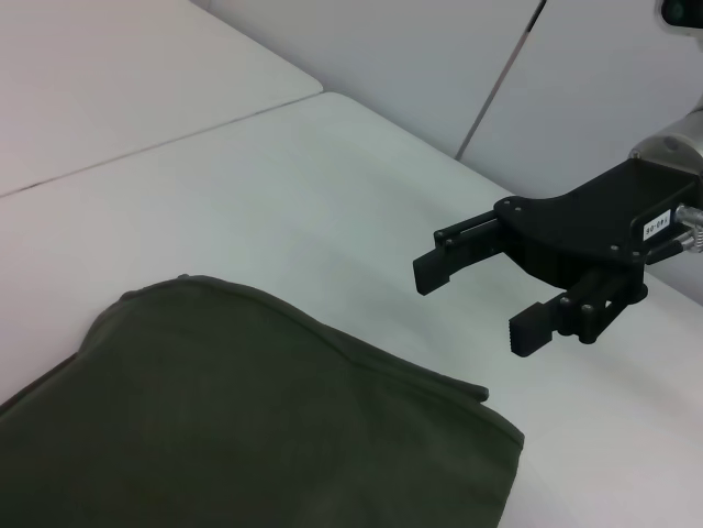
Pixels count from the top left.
### Give me the depth of point (x=450, y=298).
(a) 30.4 centimetres
(b) 54.8 centimetres
(c) 16.9 centimetres
(d) 9.4 centimetres
(b)

### depth of point (x=359, y=36)
(a) 37.8 centimetres
(b) 54.8 centimetres
(c) 26.1 centimetres
(d) 79.5 centimetres
(d)

### Point (x=557, y=422) is how far from the camera?
(a) 47.1 centimetres
(b) 26.3 centimetres
(a)

### What is the depth value of point (x=508, y=114)?
(a) 10.2 centimetres
(b) 19.9 centimetres
(c) 38.9 centimetres
(d) 76.1 centimetres
(d)

### Estimate, in the real 3D scene, the distance from point (x=213, y=66) to point (x=508, y=114).
(a) 33.2 centimetres
(b) 51.0 centimetres
(c) 78.2 centimetres
(a)

### How much farther away does point (x=213, y=66) sit than point (x=171, y=259)?
(a) 70.3 centimetres
(b) 45.0 centimetres
(c) 18.4 centimetres
(d) 28.8 centimetres
(d)

### From the camera, how far is point (x=137, y=339)?
(a) 79.6 centimetres
(b) 17.7 centimetres
(c) 37.5 centimetres
(c)

